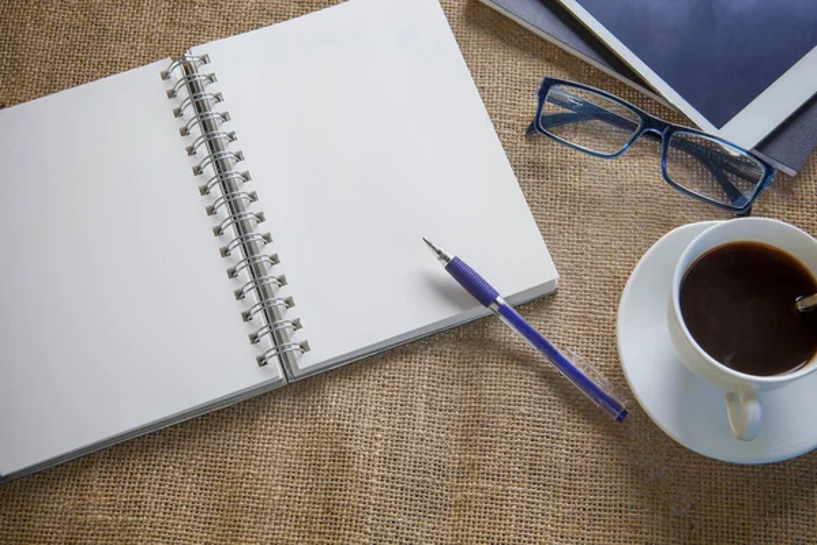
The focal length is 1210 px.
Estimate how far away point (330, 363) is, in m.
0.642
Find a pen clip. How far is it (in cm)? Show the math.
Location: (597, 376)
Edge pixels: (563, 350), (628, 403)
Size in the image = √((628 − 563)² + (403 − 350)²) = 84 px
Physical size ≈ 4.5 cm
Depth = focal length × physical size / size in the image = 1210 × 4.5 / 84 = 64.8 cm
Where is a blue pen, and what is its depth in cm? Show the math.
Location: (531, 333)
Edge pixels: (425, 240), (624, 414)
Size in the image = √((624 − 425)² + (414 − 240)²) = 264 px
Physical size ≈ 13.8 cm
Depth = focal length × physical size / size in the image = 1210 × 13.8 / 264 = 63.2 cm
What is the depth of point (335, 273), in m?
0.646
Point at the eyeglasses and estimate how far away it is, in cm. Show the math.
Location: (680, 143)
Edge pixels: (538, 94), (764, 187)
Size in the image = √((764 − 538)² + (187 − 94)²) = 244 px
Physical size ≈ 13.6 cm
Depth = focal length × physical size / size in the image = 1210 × 13.6 / 244 = 67.4 cm
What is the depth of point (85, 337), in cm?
64.1
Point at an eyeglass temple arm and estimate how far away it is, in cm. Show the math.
Location: (628, 124)
Edge pixels: (552, 100), (745, 198)
Size in the image = √((745 − 552)² + (198 − 100)²) = 216 px
Physical size ≈ 12.1 cm
Depth = focal length × physical size / size in the image = 1210 × 12.1 / 216 = 67.8 cm
